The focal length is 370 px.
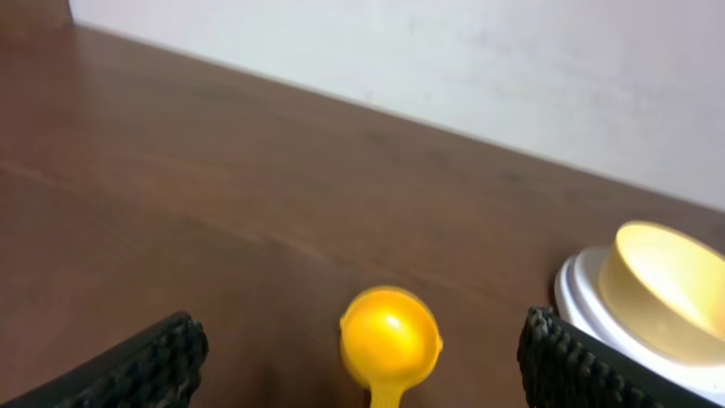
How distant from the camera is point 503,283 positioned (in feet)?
1.121

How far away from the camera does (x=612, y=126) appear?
56.2cm

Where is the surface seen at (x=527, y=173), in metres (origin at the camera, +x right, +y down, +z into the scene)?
(0.238, -0.045, 0.540)

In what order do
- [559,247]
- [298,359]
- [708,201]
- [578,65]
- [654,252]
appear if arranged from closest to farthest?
1. [298,359]
2. [654,252]
3. [559,247]
4. [578,65]
5. [708,201]

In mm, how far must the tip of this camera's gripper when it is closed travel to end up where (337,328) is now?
177

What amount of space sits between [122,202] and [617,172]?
692mm

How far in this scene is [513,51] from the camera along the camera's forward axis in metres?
0.524

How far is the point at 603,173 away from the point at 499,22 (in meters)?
0.309

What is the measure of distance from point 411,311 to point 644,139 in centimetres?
53.9

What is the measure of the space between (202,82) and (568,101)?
53.9 centimetres

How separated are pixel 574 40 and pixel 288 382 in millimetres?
553

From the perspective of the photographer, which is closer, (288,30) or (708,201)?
(288,30)

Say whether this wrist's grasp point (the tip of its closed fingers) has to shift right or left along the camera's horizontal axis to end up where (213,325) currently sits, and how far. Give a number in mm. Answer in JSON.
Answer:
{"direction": "left", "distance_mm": 100}

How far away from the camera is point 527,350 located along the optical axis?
0.097m

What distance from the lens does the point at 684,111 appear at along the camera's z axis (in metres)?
0.537

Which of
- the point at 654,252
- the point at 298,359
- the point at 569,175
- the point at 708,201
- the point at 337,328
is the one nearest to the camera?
the point at 298,359

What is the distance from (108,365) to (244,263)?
0.752 ft

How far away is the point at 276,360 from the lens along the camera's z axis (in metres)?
0.234

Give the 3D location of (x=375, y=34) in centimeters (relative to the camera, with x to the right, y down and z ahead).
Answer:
(1.4, -24.8, 53.7)

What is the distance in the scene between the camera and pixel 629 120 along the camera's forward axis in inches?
21.84

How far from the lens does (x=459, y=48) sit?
53.1 cm

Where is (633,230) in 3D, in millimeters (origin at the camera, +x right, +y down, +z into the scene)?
(233, 23, 316)

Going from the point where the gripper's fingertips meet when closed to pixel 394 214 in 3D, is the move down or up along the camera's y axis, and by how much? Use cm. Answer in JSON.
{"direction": "up", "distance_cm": 2.3}

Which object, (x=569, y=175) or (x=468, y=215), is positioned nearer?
(x=468, y=215)

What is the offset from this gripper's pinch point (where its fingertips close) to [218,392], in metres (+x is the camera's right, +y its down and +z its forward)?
(-0.084, 0.075, 0.115)

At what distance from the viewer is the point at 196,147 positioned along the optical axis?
0.395 meters

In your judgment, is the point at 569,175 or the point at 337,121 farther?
the point at 569,175
